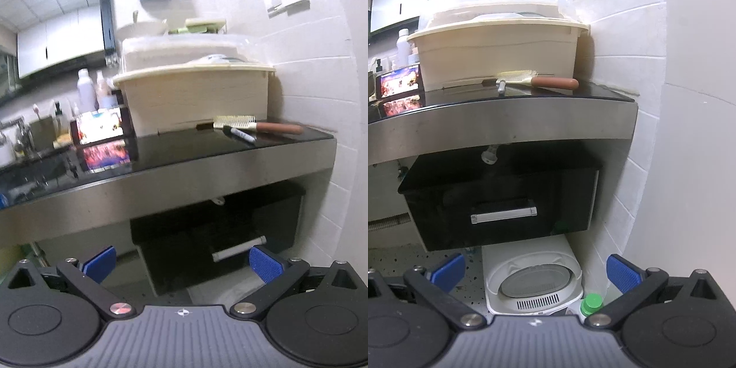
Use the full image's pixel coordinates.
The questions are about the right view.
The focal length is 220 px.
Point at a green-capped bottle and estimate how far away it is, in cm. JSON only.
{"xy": [592, 303], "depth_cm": 54.0}
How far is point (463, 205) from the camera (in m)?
0.460
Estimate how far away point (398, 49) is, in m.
0.492
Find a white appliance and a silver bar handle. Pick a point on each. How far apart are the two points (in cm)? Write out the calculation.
White appliance: pixel (532, 279), depth: about 63.0 cm
Silver bar handle: pixel (504, 215), depth: about 46.8 cm
Gap across the image: about 20.8 cm
Depth gap = 63.0 - 46.8 = 16.2 cm
Straight-line distance = sqrt(gap across the image^2 + depth gap^2) = sqrt(20.8^2 + 16.2^2) = 26.4 cm
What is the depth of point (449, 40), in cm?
35.5
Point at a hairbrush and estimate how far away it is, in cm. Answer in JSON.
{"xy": [538, 80], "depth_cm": 34.5}
